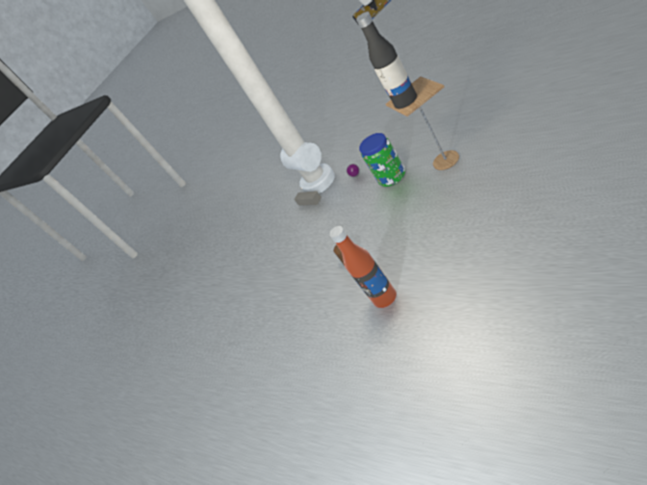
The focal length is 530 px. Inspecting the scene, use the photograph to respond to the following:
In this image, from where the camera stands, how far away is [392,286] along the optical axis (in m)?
1.192

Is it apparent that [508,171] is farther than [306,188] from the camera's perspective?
No

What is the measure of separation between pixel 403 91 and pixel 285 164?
1.599ft

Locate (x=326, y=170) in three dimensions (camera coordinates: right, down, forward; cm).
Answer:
(1.0, -22.0, 162.7)

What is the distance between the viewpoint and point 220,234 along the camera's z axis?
1.774m

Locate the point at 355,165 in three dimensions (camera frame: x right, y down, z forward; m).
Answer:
(0.095, -0.229, 1.571)

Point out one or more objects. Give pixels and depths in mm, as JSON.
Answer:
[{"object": "bottle", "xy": [364, 269], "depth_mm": 1113}, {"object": "jar", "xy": [381, 160], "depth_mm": 1408}, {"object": "block", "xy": [307, 198], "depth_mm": 1590}]

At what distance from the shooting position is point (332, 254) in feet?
4.614

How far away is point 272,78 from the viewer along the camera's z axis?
8.106 feet

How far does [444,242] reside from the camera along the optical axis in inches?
48.53

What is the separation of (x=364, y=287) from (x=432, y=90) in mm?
494

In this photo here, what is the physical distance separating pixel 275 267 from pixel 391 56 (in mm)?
643

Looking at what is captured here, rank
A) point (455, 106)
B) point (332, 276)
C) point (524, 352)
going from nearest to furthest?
point (524, 352) → point (332, 276) → point (455, 106)

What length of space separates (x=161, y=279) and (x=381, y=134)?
0.895m

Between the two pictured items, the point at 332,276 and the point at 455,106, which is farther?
the point at 455,106

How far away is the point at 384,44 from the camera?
3.859 feet

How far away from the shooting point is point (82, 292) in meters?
2.027

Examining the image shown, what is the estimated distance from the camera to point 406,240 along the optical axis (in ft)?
4.264
